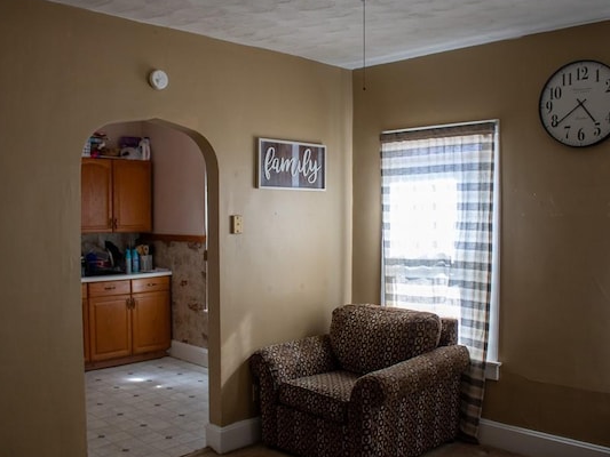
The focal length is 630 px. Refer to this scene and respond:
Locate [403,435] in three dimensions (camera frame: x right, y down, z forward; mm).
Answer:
(539, 1137, 3427)

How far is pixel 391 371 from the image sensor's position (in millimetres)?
3290

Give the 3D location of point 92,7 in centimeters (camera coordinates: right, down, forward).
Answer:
(-107, -111, 320)

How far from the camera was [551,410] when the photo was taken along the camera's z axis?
3541 millimetres

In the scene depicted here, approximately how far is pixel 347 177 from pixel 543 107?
4.79 ft

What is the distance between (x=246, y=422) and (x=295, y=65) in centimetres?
232

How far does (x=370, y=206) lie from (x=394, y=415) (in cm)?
157

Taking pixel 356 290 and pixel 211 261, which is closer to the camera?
pixel 211 261

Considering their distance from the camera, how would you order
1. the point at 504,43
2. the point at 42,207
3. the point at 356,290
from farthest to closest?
the point at 356,290 > the point at 504,43 > the point at 42,207

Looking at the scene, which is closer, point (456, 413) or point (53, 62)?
point (53, 62)

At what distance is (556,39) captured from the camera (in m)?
3.49

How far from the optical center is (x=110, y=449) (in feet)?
12.5

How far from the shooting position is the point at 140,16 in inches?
132

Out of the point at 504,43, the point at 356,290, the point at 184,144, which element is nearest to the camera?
the point at 504,43

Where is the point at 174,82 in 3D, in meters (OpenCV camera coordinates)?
(-0.74, -0.82, 3.58)

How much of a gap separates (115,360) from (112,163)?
6.06 ft

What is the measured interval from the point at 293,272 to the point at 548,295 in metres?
1.60

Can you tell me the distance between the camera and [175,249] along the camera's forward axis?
6.15m

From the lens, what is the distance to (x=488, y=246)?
376cm

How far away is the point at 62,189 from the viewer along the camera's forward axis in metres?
3.15

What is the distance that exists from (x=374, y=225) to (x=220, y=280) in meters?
1.21

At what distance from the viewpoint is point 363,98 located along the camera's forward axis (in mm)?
4466

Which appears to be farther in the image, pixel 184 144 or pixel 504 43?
pixel 184 144
